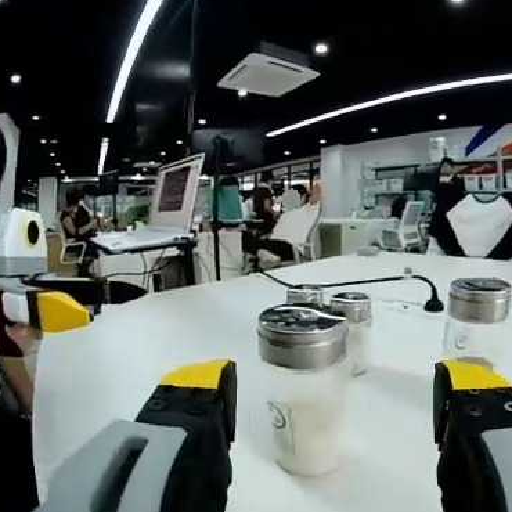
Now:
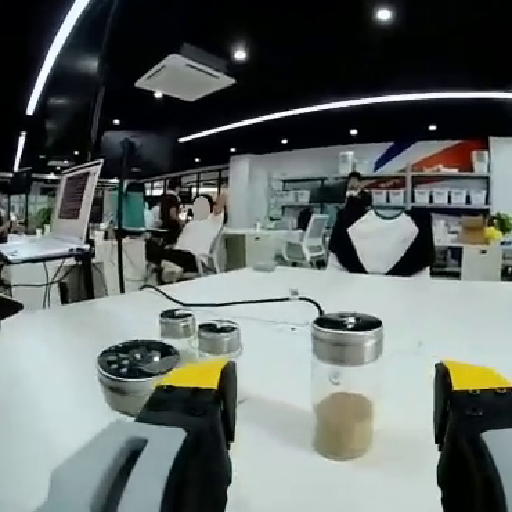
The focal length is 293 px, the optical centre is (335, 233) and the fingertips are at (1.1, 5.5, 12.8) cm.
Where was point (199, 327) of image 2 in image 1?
[332, 297]
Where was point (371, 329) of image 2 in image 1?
[499, 290]
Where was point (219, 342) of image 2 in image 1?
[351, 311]
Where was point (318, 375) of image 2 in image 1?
[449, 339]
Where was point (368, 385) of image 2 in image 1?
[492, 347]
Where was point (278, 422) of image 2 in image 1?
[398, 391]
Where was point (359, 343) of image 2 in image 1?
[491, 301]
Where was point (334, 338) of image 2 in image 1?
[470, 296]
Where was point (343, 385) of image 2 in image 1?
[468, 349]
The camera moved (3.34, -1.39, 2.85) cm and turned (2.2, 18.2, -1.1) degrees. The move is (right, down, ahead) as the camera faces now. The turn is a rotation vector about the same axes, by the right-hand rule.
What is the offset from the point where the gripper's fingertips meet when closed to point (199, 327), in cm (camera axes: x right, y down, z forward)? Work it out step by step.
Same point in image 1: (332, 297)
Lens distortion: too large to triangulate
Estimated depth ~ 26.1 cm
Right of the camera ~ -13.6 cm
Down from the camera ~ 9.5 cm
Offset = (right, down, depth) - fingertips = (-13.6, 9.5, 26.1) - (1.1, 5.5, 12.8) = (-14.7, 4.0, 13.3) cm
Between the fingers? no
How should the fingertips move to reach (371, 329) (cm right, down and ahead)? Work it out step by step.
Same point in image 1: (499, 290)
Lens distortion: too large to triangulate
Estimated depth ~ 19.4 cm
Right of the camera ~ 2.5 cm
Down from the camera ~ 6.7 cm
Offset = (right, down, depth) - fingertips = (2.5, 6.7, 19.4) - (1.1, 5.5, 12.8) = (1.4, 1.2, 6.6) cm
Between the fingers? no
